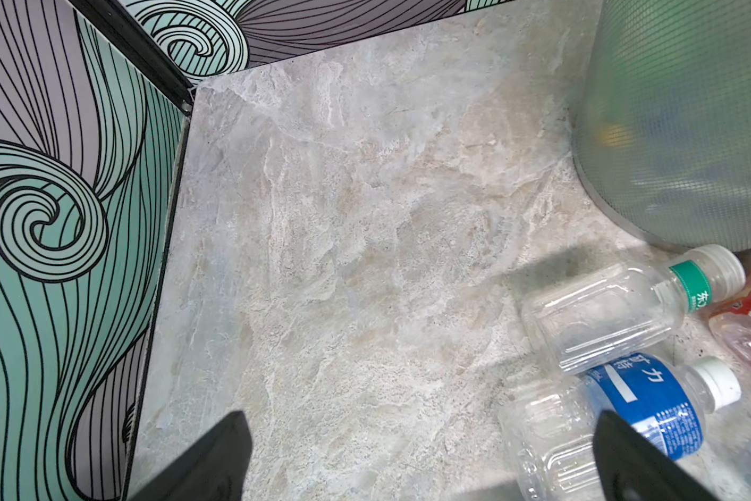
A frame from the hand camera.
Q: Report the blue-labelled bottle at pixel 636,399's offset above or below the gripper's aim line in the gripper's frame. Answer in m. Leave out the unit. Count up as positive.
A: -0.117
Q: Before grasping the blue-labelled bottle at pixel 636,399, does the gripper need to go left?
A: No.
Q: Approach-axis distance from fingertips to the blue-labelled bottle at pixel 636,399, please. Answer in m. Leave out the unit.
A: 0.095
